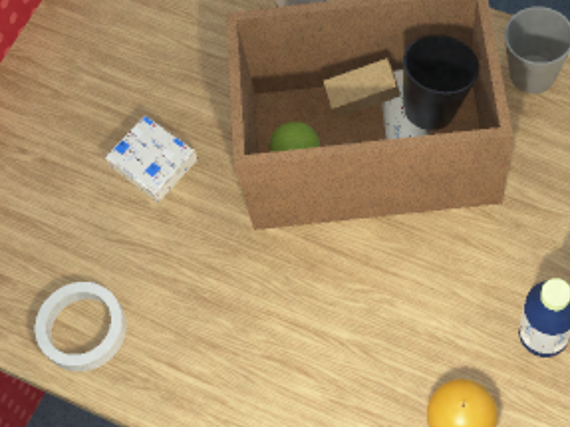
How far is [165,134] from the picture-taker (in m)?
1.42

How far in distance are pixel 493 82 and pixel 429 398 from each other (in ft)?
1.17

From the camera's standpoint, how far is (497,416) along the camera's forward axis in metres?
1.21

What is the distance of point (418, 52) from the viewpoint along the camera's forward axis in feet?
4.32

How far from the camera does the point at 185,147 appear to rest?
140.4cm

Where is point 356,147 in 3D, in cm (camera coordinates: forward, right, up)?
(121.8, 7.7, 7.0)

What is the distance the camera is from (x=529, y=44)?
1418 mm

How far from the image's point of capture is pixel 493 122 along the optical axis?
1.26m

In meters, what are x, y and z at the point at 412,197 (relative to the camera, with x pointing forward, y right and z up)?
(1.326, 0.149, 0.019)

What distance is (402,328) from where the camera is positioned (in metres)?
1.31

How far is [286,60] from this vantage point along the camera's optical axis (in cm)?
138.7
